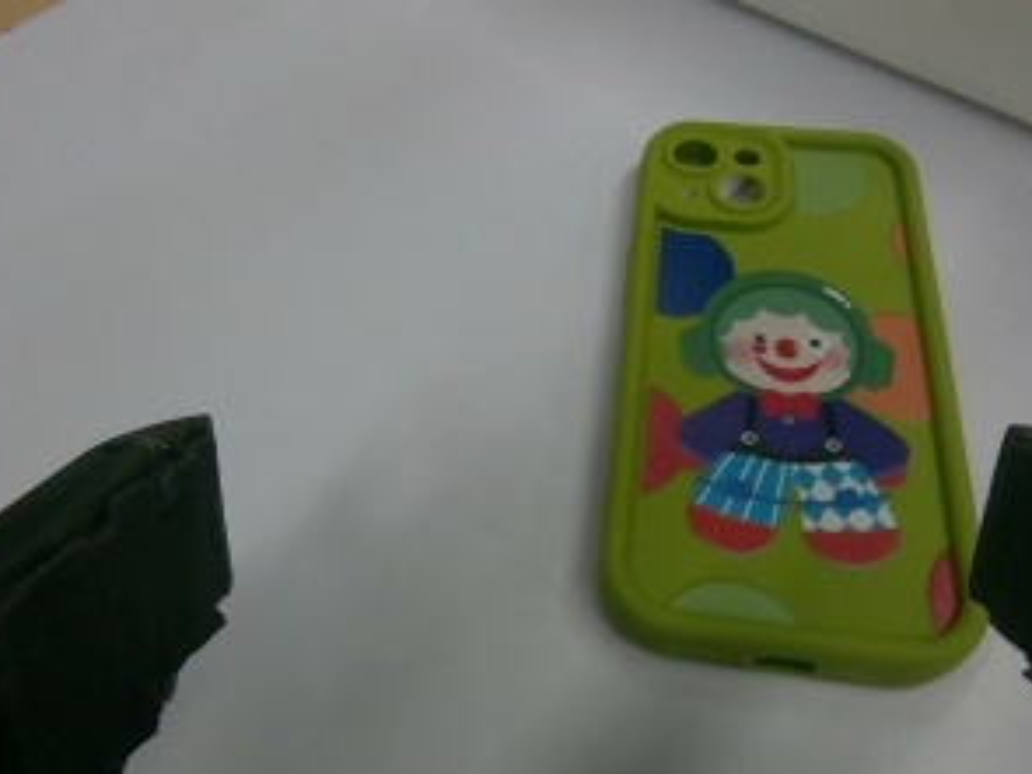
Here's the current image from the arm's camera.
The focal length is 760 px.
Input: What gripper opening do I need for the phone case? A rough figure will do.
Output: 75 millimeters wide.
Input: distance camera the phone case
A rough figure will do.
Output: I'd estimate 157 millimeters.
